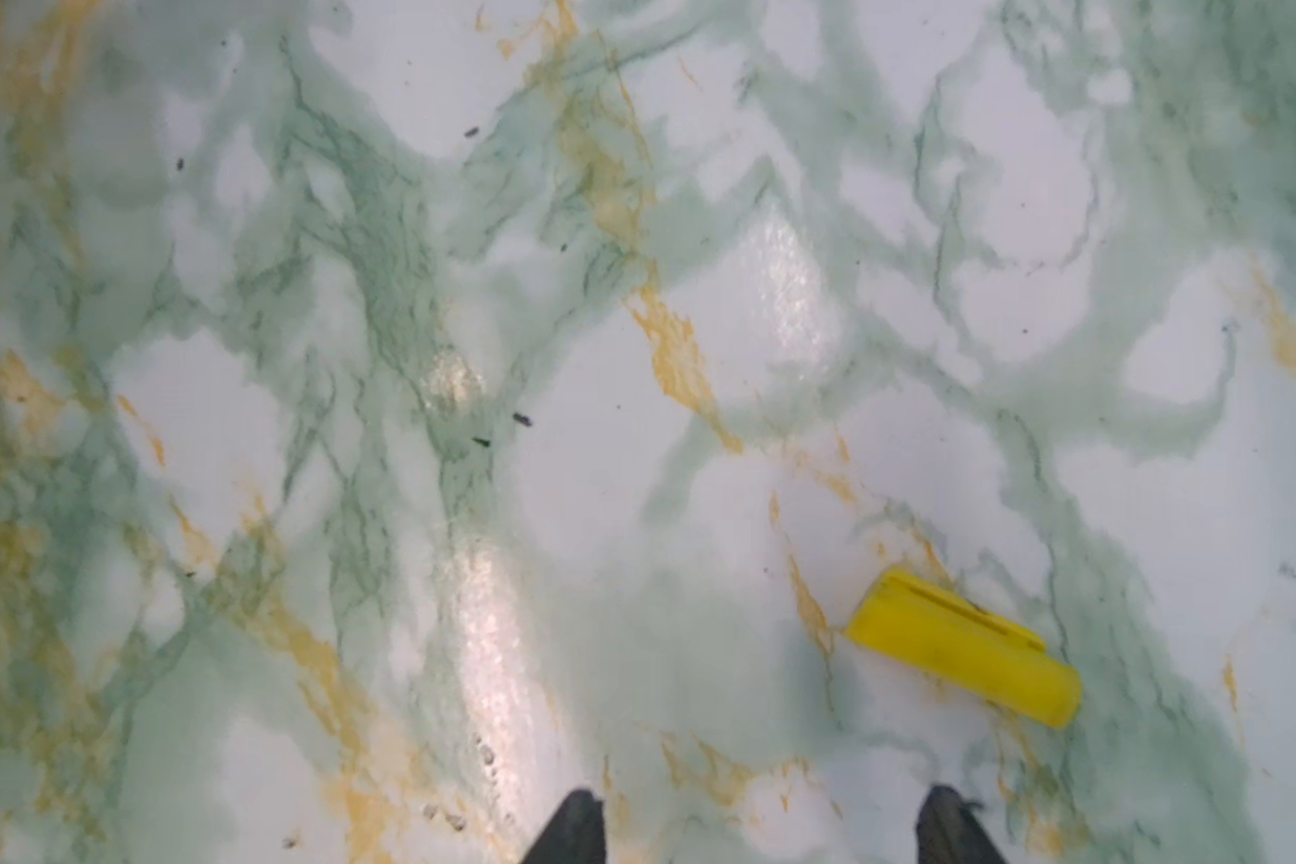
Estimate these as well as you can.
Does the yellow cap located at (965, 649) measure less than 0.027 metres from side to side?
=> Yes
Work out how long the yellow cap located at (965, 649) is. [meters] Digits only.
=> 0.041
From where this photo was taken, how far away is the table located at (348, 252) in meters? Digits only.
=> 0.156
